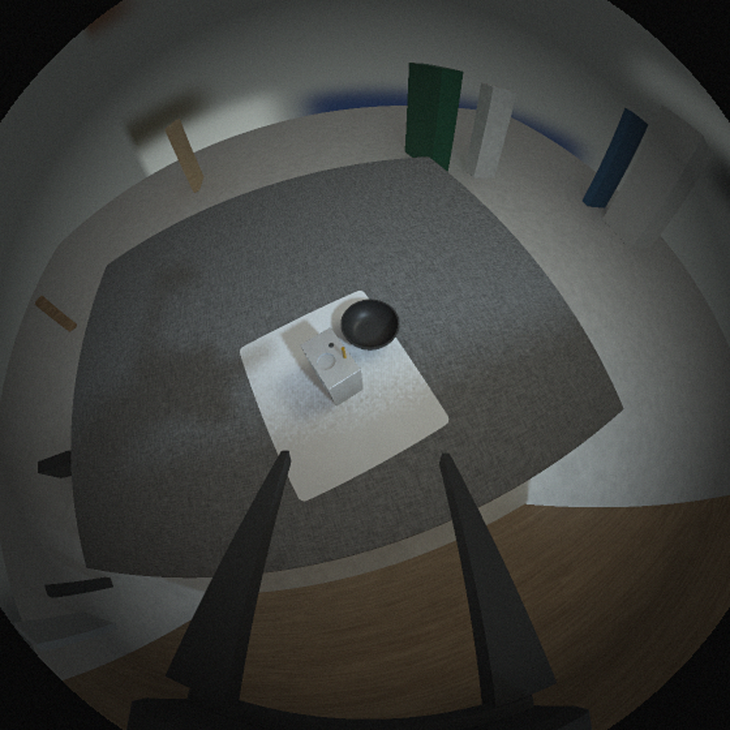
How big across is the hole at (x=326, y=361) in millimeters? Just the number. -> 24
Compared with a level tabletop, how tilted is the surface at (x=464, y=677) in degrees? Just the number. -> 90
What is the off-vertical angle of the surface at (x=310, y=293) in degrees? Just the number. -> 90
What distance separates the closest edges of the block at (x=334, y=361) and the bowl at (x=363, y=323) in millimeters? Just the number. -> 18
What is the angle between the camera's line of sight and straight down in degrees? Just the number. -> 24
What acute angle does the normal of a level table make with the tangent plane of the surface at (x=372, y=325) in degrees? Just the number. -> 88
